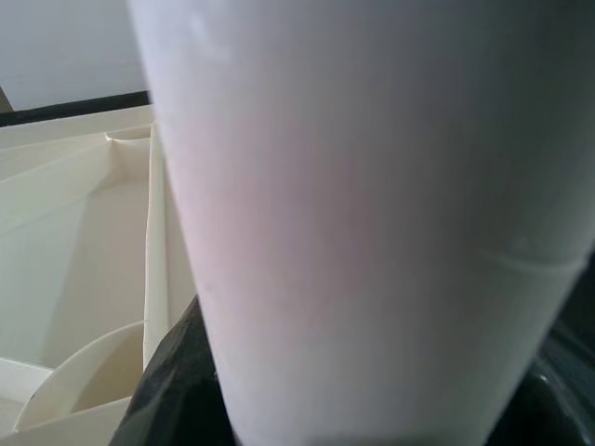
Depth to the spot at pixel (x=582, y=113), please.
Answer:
4.3 centimeters, roughly.
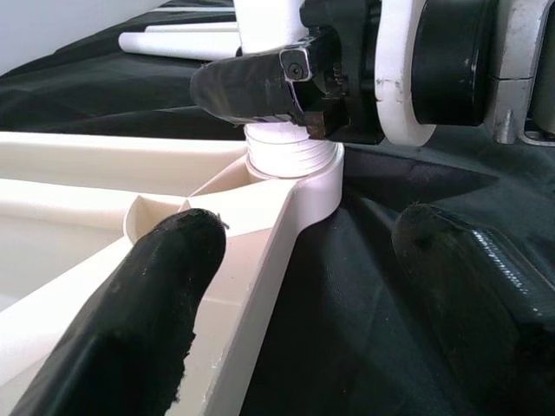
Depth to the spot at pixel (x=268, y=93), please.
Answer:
12.3 centimeters, roughly.
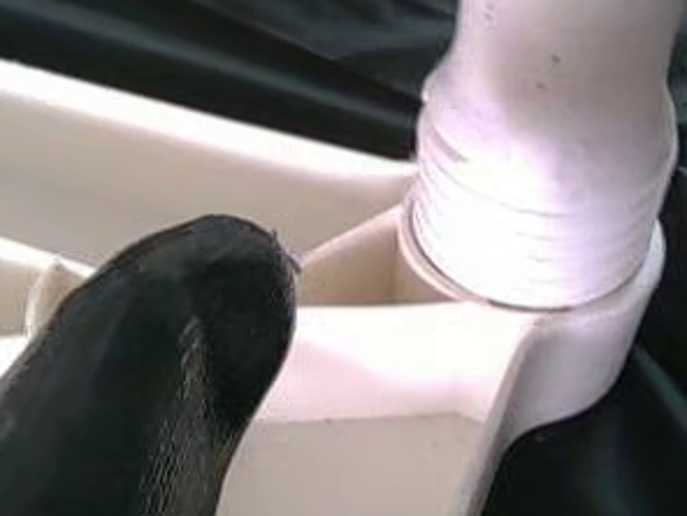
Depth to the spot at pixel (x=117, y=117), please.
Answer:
24.6 centimeters, roughly.
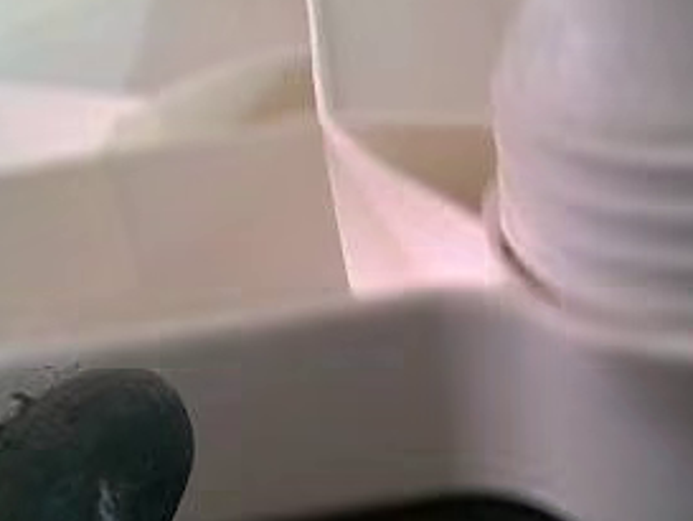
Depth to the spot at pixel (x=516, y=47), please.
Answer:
10.6 centimeters, roughly.
